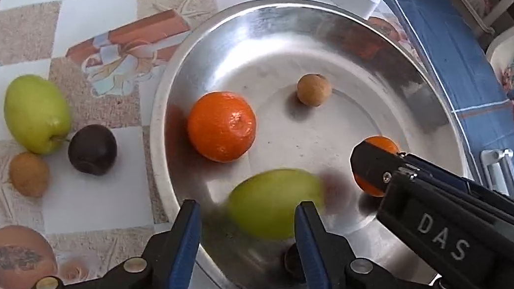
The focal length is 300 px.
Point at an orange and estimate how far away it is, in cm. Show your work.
Location: (222, 122)
Endpoints: (221, 91), (221, 162)
Size in the image = 162 - 91 = 71 px
Real size ≈ 3.9 cm
Distance = focal length × real size / size in the image = 300 × 3.9 / 71 = 16.5 cm
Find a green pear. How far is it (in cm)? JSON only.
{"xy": [36, 107], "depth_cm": 13.4}
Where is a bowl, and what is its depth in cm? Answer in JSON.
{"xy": [255, 49], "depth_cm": 22.0}
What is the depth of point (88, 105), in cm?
17.7
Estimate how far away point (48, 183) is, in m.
0.14
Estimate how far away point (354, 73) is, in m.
0.24
